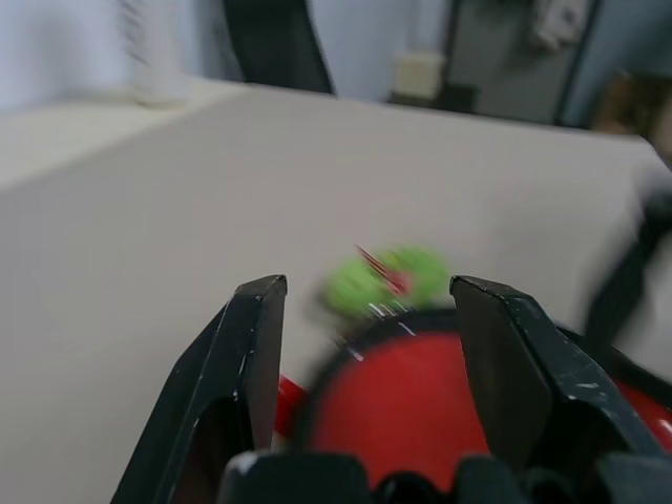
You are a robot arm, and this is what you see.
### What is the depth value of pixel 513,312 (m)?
It's 0.074 metres away.

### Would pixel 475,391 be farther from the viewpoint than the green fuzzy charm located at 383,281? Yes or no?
No.

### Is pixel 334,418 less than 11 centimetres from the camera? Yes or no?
No.

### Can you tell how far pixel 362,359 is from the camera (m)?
Approximately 0.212 metres.

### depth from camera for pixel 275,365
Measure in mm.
84 millimetres from the camera.

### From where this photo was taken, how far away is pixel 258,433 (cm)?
Close to 6.7 centimetres.

